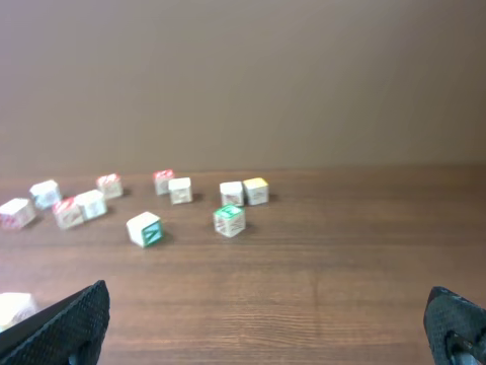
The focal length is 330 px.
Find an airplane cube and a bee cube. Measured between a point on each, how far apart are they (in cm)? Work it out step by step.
Airplane cube: pixel (143, 224), depth ≈ 41.5 cm
Bee cube: pixel (44, 192), depth ≈ 51.3 cm
Gap across the image ≈ 19.8 cm
Depth gap = 51.3 − 41.5 = 9.8 cm
Straight-line distance = √(gap across the image² + depth gap²) = √(19.8² + 9.8²) = 22.1 cm
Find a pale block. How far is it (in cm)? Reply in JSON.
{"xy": [14, 213], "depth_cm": 45.9}
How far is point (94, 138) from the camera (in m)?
0.603
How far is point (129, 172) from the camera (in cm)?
63.1
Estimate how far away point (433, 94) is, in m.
0.579
